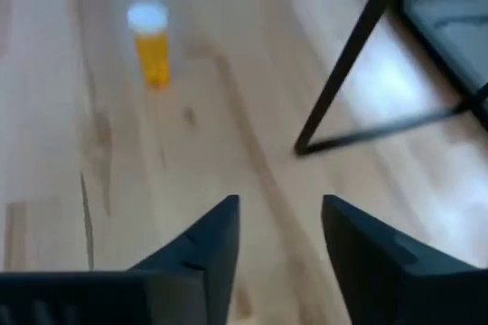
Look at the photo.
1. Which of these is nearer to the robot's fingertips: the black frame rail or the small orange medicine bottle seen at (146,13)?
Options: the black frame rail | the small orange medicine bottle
the black frame rail
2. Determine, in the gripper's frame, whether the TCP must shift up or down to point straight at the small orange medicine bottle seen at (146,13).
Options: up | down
up
